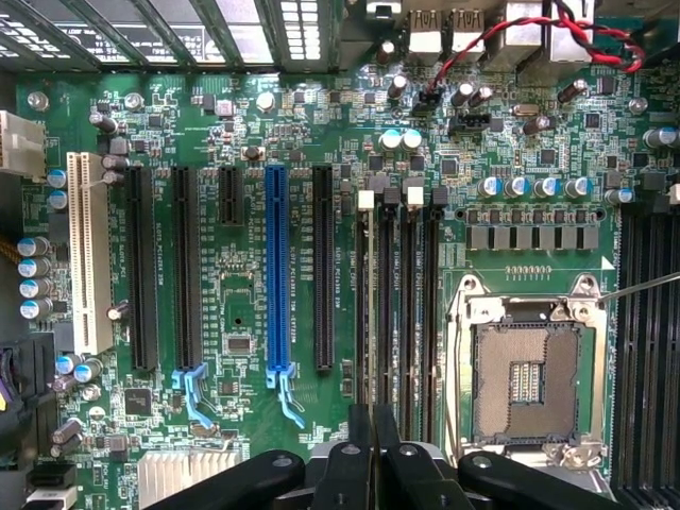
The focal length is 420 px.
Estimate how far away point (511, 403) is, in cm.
19.8
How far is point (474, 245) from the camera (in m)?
0.190
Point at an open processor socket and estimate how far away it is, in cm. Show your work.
Pixel: (528, 367)
Opposite edges: (446, 369), (604, 371)
Apparent size = sqrt((604 - 446)**2 + (371 - 369)**2) = 158 px
True size ~ 7.8 cm
Distance from the camera = focal length * true size / apparent size = 420 * 7.8 / 158 = 20.7 cm
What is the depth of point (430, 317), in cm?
19.5
